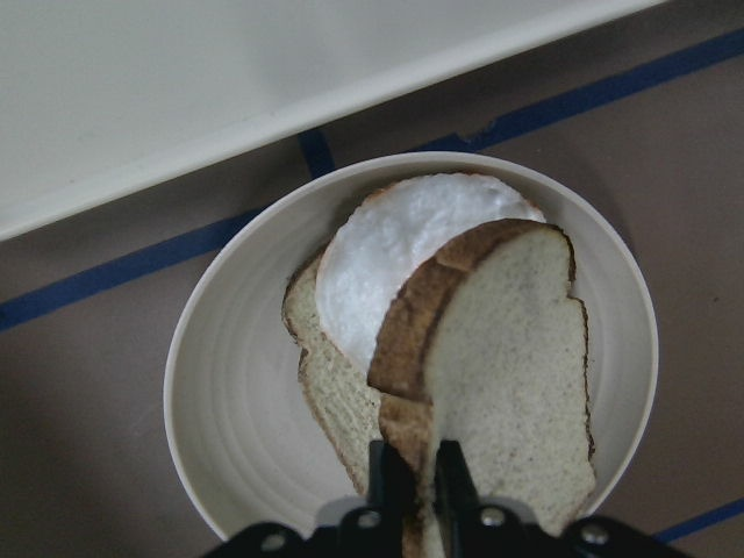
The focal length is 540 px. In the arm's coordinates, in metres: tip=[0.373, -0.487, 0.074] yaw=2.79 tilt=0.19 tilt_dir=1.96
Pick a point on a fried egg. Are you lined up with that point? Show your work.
Fried egg: pixel (407, 244)
Where the gripper would land: (414, 473)
Gap right in the image ≈ 0.008 m
Gap up in the image ≈ 0.059 m
Image right, in the arm's axes = (cos(yaw), sin(yaw)) = (cos(2.79), sin(2.79)) = (-0.939, 0.344)
Image up, in the arm's axes = (-sin(yaw), cos(yaw)) = (-0.344, -0.939)
Move = gap right * image right + gap up * image up = 0.008 * (-0.939, 0.344) + 0.059 * (-0.344, -0.939) = (-0.028, -0.053) m
Goal = tip + move = (0.373, -0.487) + (-0.028, -0.053) = (0.345, -0.540) m
Length of the move = sqrt((-0.028)^2 + (-0.053)^2) = 0.060 m
Lined up (within 0.02 m)? 0.060 >= 0.02, so no
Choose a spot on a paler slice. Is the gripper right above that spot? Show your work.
Paler slice: pixel (331, 395)
Where the gripper would land: (414, 473)
Gap right in the image ≈ -0.022 m
Gap up in the image ≈ -0.002 m
Image right, in the arm's axes = (cos(yaw), sin(yaw)) = (cos(2.79), sin(2.79)) = (-0.939, 0.344)
Image up, in the arm's axes = (-sin(yaw), cos(yaw)) = (-0.344, -0.939)
Move = gap right * image right + gap up * image up = -0.022 * (-0.939, 0.344) + (-0.002) * (-0.344, -0.939) = (0.021, -0.006) m
Goal = tip + move = (0.373, -0.487) + (0.021, -0.006) = (0.394, -0.493) m
Length of the move = sqrt(0.021^2 + (-0.006)^2) = 0.022 m
Lined up (within 0.02 m)? 0.022 >= 0.02, so no
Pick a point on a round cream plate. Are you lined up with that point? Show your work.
Round cream plate: pixel (198, 384)
Where the gripper would land: (414, 473)
Gap right in the image ≈ -0.073 m
Gap up in the image ≈ 0.006 m
Image right, in the arm's axes = (cos(yaw), sin(yaw)) = (cos(2.79), sin(2.79)) = (-0.939, 0.344)
Image up, in the arm's axes = (-sin(yaw), cos(yaw)) = (-0.344, -0.939)
Move = gap right * image right + gap up * image up = -0.073 * (-0.939, 0.344) + 0.006 * (-0.344, -0.939) = (0.066, -0.031) m
Goal = tip + move = (0.373, -0.487) + (0.066, -0.031) = (0.439, -0.518) m
Length of the move = sqrt(0.066^2 + (-0.031)^2) = 0.073 m
Lined up (within 0.02 m)? 0.073 >= 0.02, so no
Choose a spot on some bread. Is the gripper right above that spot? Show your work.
Bread: pixel (513, 350)
Where the gripper would land: (414, 473)
Gap right in the image ≈ 0.034 m
Gap up in the image ≈ 0.032 m
Image right, in the arm's axes = (cos(yaw), sin(yaw)) = (cos(2.79), sin(2.79)) = (-0.939, 0.344)
Image up, in the arm's axes = (-sin(yaw), cos(yaw)) = (-0.344, -0.939)
Move = gap right * image right + gap up * image up = 0.034 * (-0.939, 0.344) + 0.032 * (-0.344, -0.939) = (-0.043, -0.018) m
Goal = tip + move = (0.373, -0.487) + (-0.043, -0.018) = (0.330, -0.505) m
Length of the move = sqrt((-0.043)^2 + (-0.018)^2) = 0.047 m
Lined up (within 0.02 m)? 0.047 >= 0.02, so no
